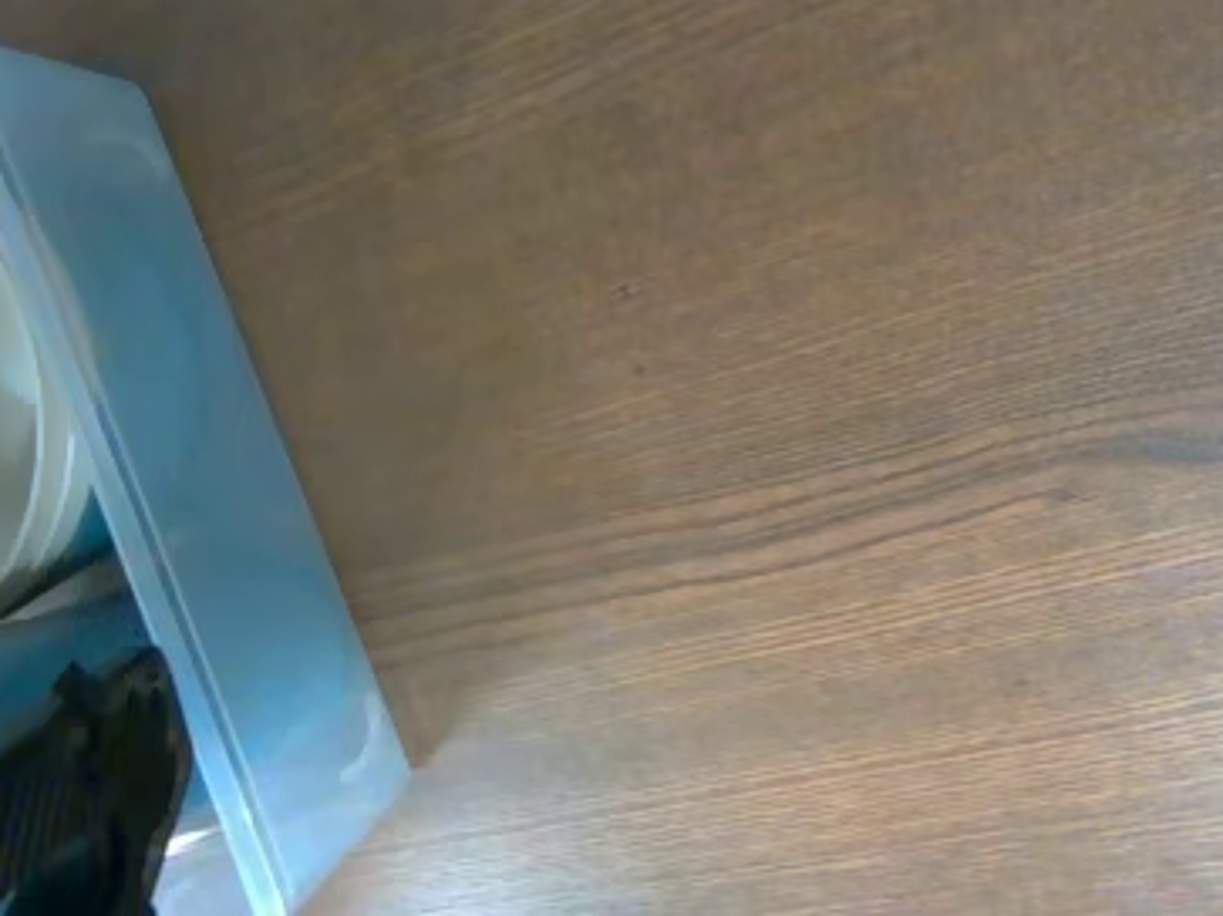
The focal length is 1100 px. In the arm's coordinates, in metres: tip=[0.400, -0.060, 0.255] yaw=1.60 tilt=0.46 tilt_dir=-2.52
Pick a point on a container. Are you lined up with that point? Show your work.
Container: at (48, 126)
Where the gripper would land: (933, 379)
Error right in the picture ≈ -0.283 m
Error up in the picture ≈ 0.079 m
Picture right, in the arm's axes = (cos(yaw), sin(yaw)) = (cos(1.60), sin(1.60)) = (-0.029, 1.000)
Picture up, in the arm's axes = (-sin(yaw), cos(yaw)) = (-1.000, -0.029)
Move = error right · picture right + error up · picture up = -0.283 · (-0.029, 1.000) + 0.079 · (-1.000, -0.029) = (-0.071, -0.285) m
New position = tip + move = (0.400, -0.060) + (-0.071, -0.285) = (0.329, -0.345) m
Length of the move = √((-0.071)² + (-0.285)²) = 0.294 m
Lined up (within 0.02 m)? 0.294 ≥ 0.02, so no
